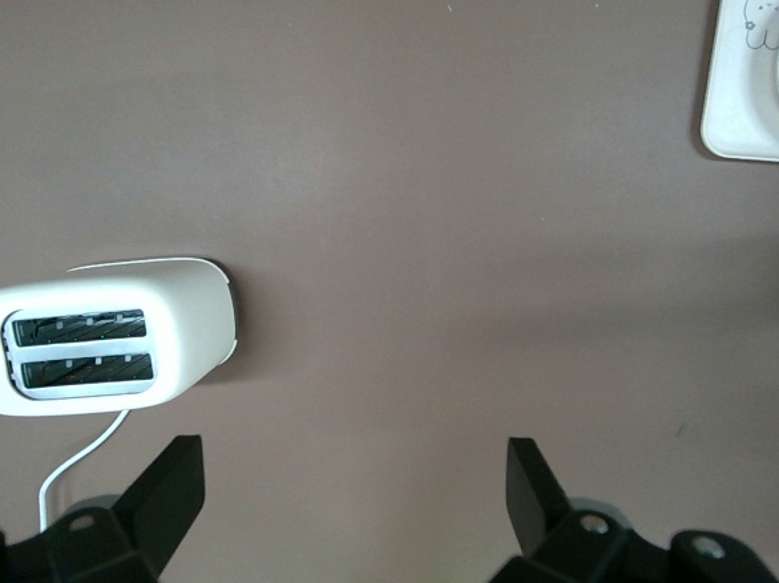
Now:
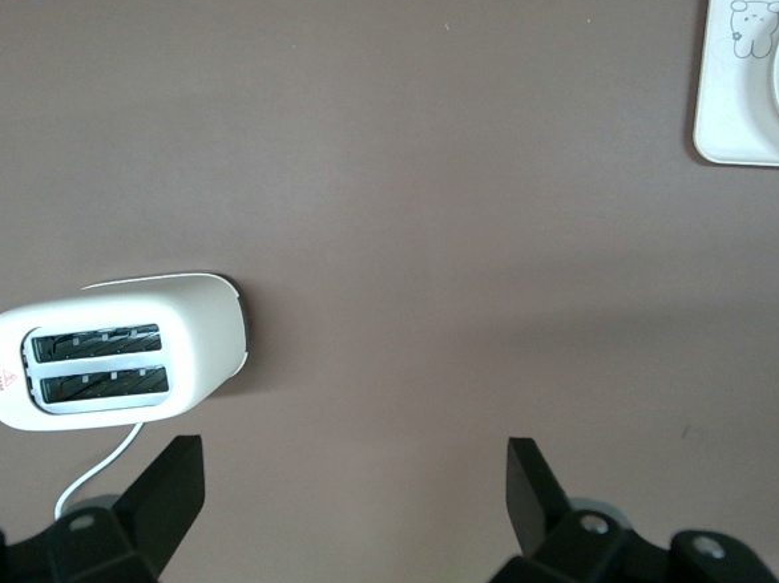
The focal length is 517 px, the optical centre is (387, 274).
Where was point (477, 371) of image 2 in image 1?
[471, 364]
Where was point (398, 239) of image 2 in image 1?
[393, 228]
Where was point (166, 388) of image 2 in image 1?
[151, 375]
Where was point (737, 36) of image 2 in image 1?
[750, 25]
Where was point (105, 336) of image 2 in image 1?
[90, 320]
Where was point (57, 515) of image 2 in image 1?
[42, 504]
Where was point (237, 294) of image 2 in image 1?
[227, 280]
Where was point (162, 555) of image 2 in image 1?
on the gripper
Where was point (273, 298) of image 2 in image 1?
[264, 285]
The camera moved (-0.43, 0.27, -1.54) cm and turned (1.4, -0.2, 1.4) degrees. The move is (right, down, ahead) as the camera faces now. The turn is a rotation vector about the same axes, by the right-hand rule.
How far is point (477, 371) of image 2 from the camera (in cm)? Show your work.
In image 1: (471, 364)
Lens distortion: small
Without the rotation = (471, 364) rotated by (-1.4, 0.2, -1.4) degrees = (476, 375)
Parallax in y = 375 − 371 = 4 px, too small to triangulate
Depth by eye ≈ 64.2 cm
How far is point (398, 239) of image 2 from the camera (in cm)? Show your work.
In image 1: (393, 228)
Lens distortion: small
Without the rotation = (393, 228) rotated by (-1.4, 0.2, -1.4) degrees = (394, 241)
Parallax in x = 394 − 398 = -4 px, too small to triangulate
Depth by eye ≈ 62.8 cm
